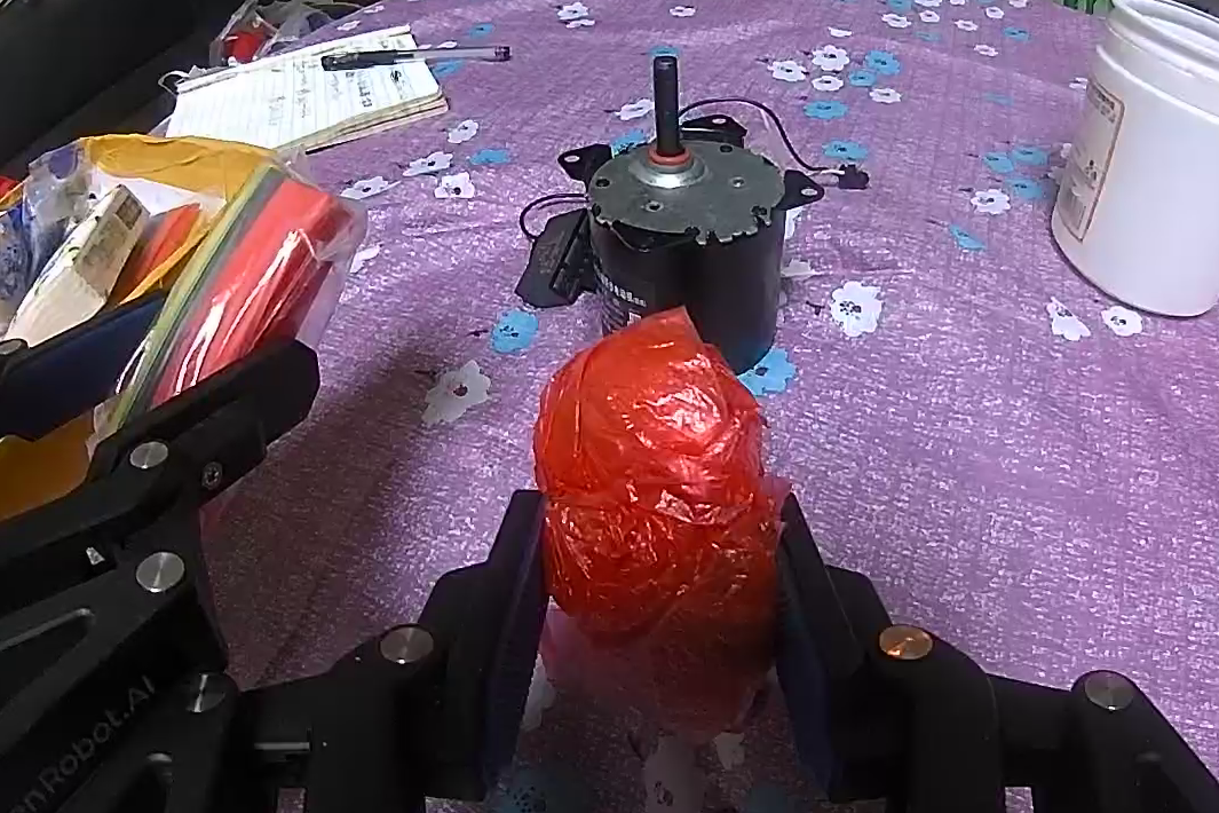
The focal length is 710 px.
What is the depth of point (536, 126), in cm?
34.6
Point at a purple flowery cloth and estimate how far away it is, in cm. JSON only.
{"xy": [1065, 480], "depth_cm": 17.1}
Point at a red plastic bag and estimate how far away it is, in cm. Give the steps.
Position in the image: (664, 511)
Endpoints: (544, 530), (778, 519)
Apparent size = √((778 − 544)² + (530 − 519)²) = 234 px
Real size ≈ 3.6 cm
Depth = focal length × real size / apparent size = 710 × 3.6 / 234 = 10.9 cm
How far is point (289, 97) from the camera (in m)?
0.407
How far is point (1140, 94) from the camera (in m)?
0.186
